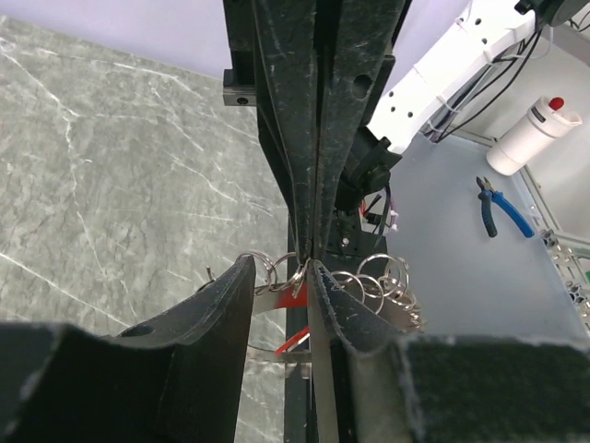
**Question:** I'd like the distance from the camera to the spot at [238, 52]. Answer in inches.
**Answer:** 6.1 in.

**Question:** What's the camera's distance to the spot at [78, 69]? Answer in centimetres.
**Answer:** 56.0 cm.

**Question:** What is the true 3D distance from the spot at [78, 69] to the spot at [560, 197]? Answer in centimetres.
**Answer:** 108.1 cm.

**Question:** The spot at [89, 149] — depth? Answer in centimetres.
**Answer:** 48.3 cm.

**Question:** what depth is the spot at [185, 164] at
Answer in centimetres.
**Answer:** 52.4 cm.

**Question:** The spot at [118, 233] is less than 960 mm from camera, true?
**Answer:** Yes.

